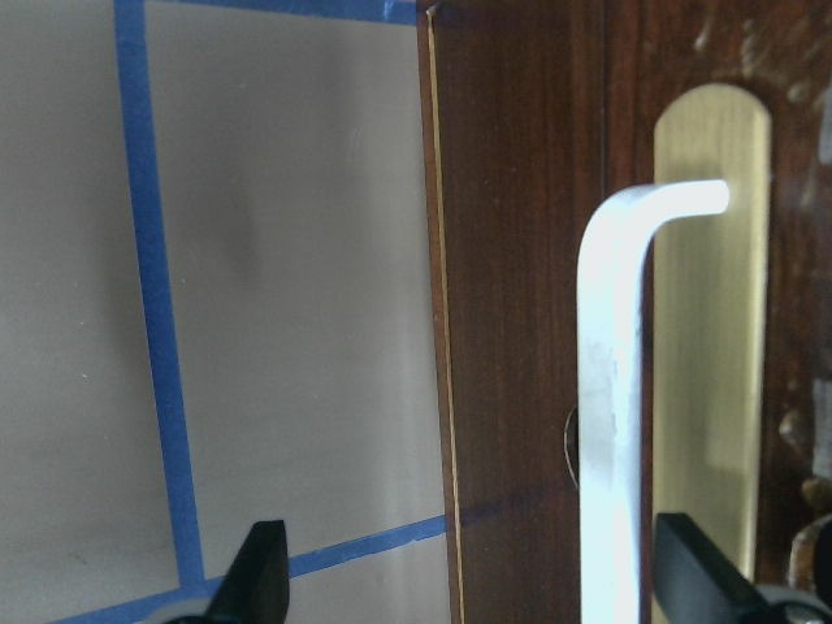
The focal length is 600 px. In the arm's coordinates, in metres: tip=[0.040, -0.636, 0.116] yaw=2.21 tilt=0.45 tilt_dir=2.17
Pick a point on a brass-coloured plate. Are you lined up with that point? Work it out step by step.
Brass-coloured plate: pixel (715, 130)
Where the gripper would land: (331, 414)
Gap right in the picture: about 0.045 m
Gap up in the picture: about 0.100 m
Picture right, in the arm's axes = (cos(yaw), sin(yaw)) = (cos(2.21), sin(2.21)) = (-0.597, 0.803)
Picture up, in the arm's axes = (-sin(yaw), cos(yaw)) = (-0.803, -0.597)
Move = gap right * picture right + gap up * picture up = 0.045 * (-0.597, 0.803) + 0.100 * (-0.803, -0.597) = (-0.107, -0.024) m
New position = tip + move = (0.040, -0.636) + (-0.107, -0.024) = (-0.067, -0.660) m
Length of the move = sqrt((-0.107)^2 + (-0.024)^2) = 0.110 m
Lined up (within 0.02 m)? 0.110 >= 0.02, so no
